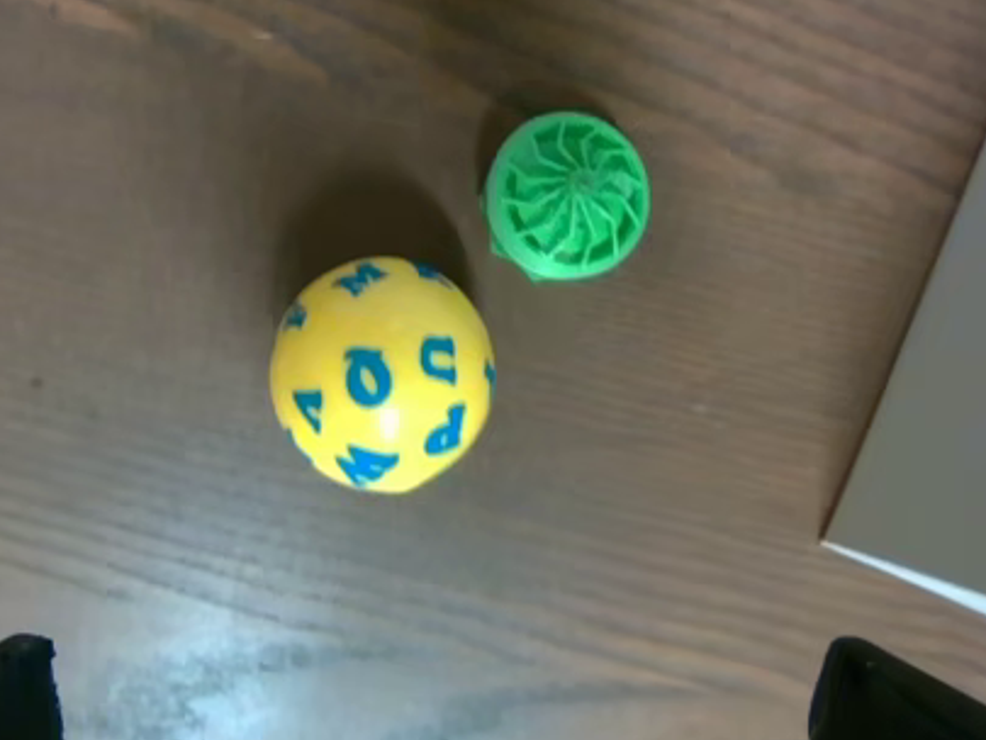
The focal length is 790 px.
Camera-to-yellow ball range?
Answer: 20.0 centimetres
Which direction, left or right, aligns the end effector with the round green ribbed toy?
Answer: Right
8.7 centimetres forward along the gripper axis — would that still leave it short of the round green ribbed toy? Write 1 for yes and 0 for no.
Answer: 1
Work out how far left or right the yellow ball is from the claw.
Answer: 1.0 centimetres left
